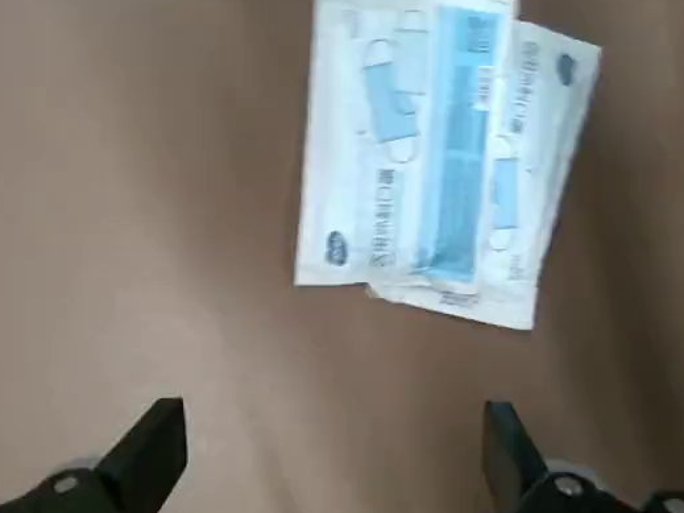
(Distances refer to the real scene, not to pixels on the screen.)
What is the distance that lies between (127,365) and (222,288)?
9.0 cm

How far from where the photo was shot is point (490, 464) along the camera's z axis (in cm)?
13.1

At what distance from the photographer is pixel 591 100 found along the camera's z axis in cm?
42.5

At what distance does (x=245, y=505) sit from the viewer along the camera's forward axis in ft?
1.39

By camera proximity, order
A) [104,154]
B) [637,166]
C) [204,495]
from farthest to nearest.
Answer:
[637,166] > [204,495] > [104,154]

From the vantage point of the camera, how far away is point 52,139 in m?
0.35

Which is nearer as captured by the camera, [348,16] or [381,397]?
[348,16]

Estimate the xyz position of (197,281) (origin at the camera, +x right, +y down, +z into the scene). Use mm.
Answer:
(-108, 19, 388)

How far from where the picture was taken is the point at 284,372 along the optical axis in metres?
0.41

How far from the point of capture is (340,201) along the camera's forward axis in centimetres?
38.6

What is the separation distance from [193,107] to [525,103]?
255mm

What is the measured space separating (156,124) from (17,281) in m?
0.15

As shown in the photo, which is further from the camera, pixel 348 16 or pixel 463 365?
pixel 463 365

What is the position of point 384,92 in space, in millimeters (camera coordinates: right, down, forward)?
(31, -121, 375)

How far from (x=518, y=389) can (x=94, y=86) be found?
41.8 cm

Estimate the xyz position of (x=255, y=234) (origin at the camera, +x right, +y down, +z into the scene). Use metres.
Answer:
(-0.065, -0.017, 0.390)

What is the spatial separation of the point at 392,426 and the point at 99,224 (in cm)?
28.1

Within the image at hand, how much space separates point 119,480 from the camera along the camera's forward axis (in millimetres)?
110

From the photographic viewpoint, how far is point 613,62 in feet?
1.39

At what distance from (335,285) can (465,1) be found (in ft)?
0.78

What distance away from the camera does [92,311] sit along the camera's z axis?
0.38 metres

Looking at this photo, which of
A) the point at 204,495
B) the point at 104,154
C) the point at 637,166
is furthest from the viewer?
the point at 637,166
